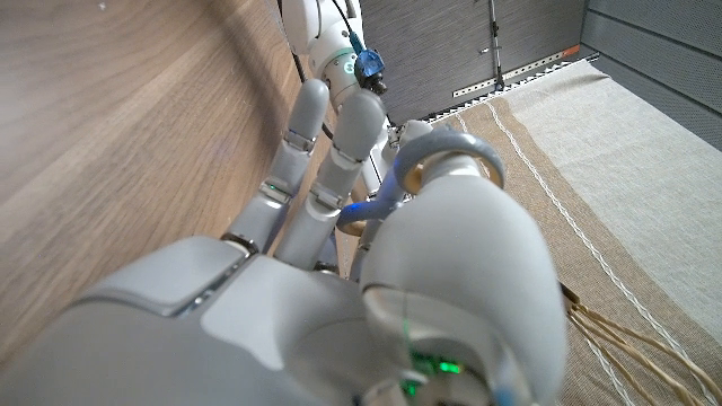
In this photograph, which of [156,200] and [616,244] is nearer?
[156,200]

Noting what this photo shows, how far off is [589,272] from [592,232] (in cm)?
9.5

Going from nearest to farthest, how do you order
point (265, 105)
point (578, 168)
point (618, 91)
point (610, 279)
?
1. point (265, 105)
2. point (610, 279)
3. point (578, 168)
4. point (618, 91)

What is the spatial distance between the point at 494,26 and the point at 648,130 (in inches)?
55.04

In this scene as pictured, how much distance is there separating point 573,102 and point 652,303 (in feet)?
1.96

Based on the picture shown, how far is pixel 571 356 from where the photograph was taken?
0.47m

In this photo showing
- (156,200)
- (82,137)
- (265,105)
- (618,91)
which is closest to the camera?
(82,137)

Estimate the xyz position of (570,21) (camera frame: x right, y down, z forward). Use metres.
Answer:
(1.391, -1.191, 1.707)

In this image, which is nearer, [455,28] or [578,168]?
[578,168]

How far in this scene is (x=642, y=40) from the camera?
1.38 meters

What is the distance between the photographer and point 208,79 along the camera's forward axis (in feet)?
0.84

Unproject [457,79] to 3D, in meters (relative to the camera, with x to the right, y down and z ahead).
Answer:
(0.689, -0.917, 1.887)

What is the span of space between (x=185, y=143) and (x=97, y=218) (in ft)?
0.29

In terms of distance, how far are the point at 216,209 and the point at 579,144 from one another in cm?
90.1

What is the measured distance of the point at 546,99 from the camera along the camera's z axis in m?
0.85

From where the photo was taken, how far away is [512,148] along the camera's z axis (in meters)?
0.79

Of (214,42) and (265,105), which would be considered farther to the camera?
(265,105)

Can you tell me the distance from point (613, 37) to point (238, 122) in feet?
7.45

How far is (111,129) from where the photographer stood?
0.517 ft

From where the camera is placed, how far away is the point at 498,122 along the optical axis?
2.877 ft

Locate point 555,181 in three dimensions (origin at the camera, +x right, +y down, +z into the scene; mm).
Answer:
(514, -76, 680)

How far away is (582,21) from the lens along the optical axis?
5.621 ft

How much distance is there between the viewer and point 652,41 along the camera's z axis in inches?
52.69
